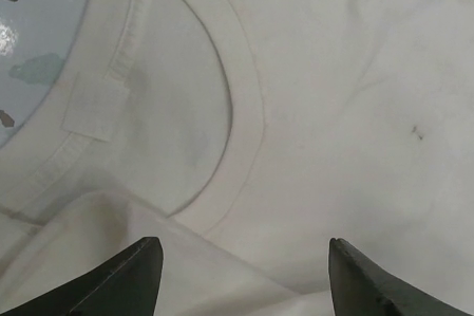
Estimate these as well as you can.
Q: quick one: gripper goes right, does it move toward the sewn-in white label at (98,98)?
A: no
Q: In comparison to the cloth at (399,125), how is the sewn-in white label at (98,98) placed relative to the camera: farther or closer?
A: closer
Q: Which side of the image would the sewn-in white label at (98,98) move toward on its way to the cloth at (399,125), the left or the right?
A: right
